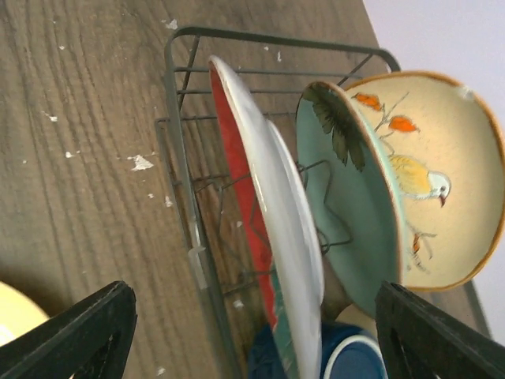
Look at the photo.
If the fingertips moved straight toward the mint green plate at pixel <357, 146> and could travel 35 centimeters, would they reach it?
yes
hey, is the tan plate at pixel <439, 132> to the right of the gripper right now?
yes
